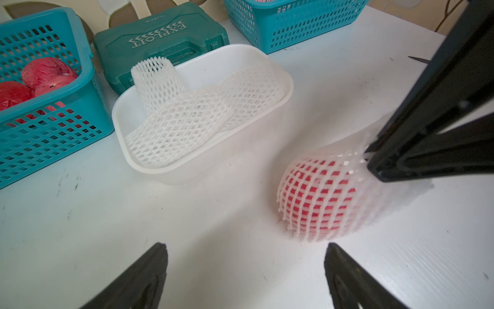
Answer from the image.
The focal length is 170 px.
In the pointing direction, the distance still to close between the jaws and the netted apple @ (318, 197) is 6 cm.
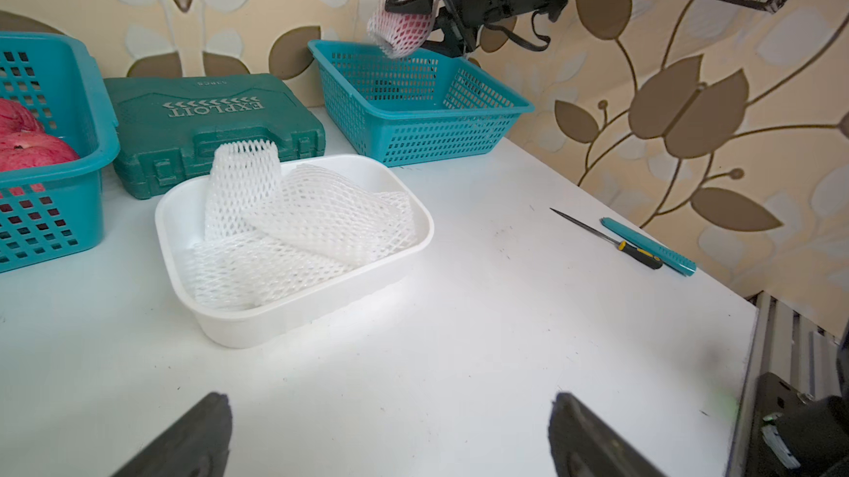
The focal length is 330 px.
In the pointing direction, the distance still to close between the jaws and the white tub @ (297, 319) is 16 cm.
